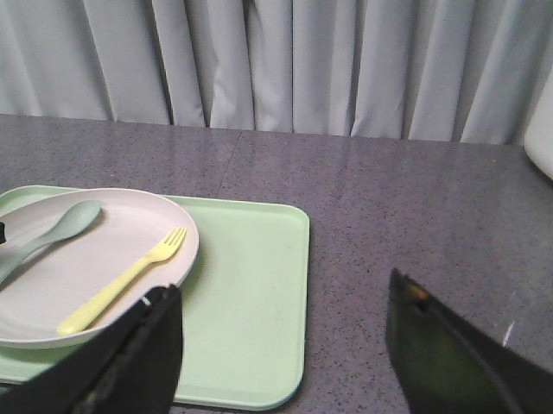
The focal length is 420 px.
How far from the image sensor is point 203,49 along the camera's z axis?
0.705 meters

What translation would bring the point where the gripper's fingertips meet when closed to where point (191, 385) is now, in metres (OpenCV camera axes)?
(-0.065, 0.111, 0.207)

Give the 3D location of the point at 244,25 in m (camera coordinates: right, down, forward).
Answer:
(-0.047, -0.271, 0.675)

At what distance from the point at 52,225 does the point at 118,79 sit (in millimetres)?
325

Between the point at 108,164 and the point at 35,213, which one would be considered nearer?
the point at 35,213

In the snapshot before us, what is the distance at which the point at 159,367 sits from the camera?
9.8 centimetres

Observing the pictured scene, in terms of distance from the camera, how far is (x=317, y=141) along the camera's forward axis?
71.8cm

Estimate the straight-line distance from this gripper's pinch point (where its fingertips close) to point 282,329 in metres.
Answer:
0.268

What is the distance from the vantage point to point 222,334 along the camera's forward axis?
366 millimetres

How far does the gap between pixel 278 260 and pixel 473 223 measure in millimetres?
249

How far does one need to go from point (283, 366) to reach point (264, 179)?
12.01 inches

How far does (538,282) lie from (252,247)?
0.294 m

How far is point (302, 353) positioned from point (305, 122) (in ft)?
1.537

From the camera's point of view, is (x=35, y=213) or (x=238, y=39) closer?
(x=35, y=213)

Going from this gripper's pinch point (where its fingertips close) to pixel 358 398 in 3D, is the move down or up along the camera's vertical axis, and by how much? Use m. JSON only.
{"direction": "down", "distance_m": 0.119}

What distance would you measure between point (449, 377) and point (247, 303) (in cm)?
32.9

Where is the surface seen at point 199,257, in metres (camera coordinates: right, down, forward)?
(-0.079, 0.064, 0.451)

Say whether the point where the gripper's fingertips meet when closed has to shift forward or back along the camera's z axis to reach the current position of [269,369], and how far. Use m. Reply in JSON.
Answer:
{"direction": "forward", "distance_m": 0.220}

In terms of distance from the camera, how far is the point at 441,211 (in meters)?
0.541

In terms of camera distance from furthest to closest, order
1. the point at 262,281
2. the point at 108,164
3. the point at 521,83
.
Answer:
the point at 521,83
the point at 108,164
the point at 262,281

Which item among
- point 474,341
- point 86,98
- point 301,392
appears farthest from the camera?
point 86,98

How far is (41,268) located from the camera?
0.430m

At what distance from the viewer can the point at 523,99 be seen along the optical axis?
2.257ft

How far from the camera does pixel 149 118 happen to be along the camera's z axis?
760 mm

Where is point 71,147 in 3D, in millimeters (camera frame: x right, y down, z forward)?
(-316, -77, 668)

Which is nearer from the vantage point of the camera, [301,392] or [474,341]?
[474,341]

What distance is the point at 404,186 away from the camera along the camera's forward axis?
1.944 feet
